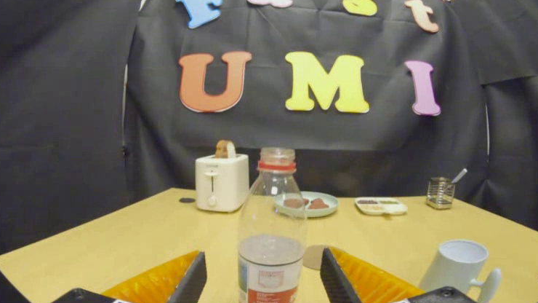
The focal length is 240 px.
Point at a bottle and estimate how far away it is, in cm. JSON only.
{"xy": [271, 229], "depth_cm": 18.4}
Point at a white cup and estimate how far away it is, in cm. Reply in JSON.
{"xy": [455, 258], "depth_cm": 19.5}
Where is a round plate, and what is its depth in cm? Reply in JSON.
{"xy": [310, 196], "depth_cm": 80.2}
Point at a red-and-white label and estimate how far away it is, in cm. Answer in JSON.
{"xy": [267, 283], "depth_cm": 18.8}
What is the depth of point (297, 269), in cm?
19.6
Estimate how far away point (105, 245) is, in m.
0.379
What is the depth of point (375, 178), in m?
0.909
